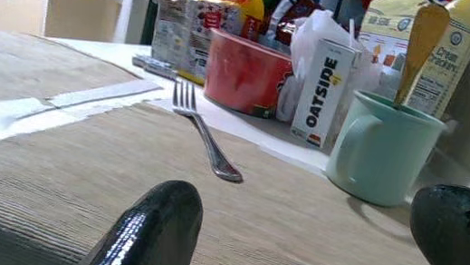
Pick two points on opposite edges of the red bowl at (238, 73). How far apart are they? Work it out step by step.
True size ≈ 9.9 cm
Opposite edges: (208, 63), (279, 88)
Apparent size = √((279 - 208)² + (88 - 63)²) = 75 px
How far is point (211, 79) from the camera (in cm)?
46.9
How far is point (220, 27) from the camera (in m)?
0.523
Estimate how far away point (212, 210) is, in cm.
20.6
